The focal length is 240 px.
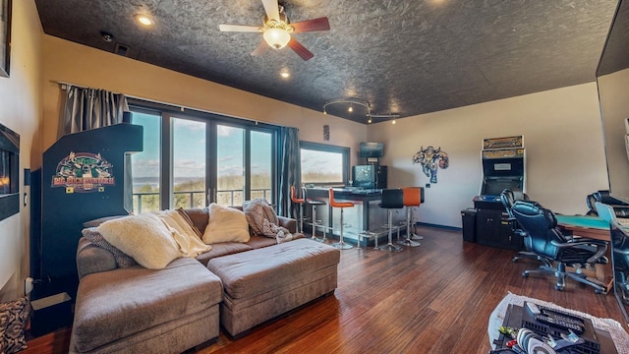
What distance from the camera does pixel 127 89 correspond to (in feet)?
10.6

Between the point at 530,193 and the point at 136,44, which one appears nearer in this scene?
the point at 136,44

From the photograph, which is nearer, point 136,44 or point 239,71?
point 136,44

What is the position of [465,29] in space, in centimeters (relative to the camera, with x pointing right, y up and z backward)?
(169, 164, -263)

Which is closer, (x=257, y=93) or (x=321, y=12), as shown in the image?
(x=321, y=12)

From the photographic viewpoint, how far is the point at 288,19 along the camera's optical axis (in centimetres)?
249

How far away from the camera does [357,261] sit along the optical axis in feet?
12.1

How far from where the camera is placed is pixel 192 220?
10.1 feet

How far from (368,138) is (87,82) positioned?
636 cm

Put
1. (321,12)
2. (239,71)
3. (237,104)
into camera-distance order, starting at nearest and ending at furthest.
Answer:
(321,12), (239,71), (237,104)

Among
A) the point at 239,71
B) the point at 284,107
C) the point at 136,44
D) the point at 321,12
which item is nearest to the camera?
the point at 321,12

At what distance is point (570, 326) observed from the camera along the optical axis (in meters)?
1.26

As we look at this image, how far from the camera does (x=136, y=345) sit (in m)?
1.53

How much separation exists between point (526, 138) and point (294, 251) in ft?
17.2

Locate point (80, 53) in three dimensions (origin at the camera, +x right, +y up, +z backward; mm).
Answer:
(-2898, 1525, -2914)

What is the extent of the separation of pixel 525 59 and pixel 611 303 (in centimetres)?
307

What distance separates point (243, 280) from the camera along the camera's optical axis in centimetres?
193

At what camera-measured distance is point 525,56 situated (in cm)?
322

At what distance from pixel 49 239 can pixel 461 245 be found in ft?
19.2

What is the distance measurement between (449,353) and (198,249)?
255 cm

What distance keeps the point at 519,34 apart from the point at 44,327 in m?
5.57

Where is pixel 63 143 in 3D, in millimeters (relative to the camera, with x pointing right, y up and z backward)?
(-2505, 338, -2352)

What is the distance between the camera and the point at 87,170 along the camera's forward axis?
2482 mm
